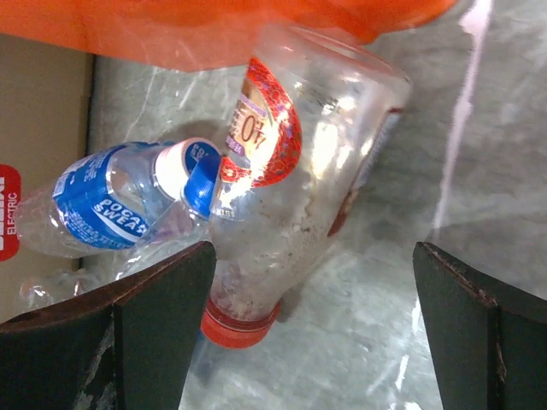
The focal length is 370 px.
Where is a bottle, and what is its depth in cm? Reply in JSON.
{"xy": [89, 213], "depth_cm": 21.2}
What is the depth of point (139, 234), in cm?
21.6
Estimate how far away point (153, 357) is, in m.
0.10
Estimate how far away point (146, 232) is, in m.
0.21
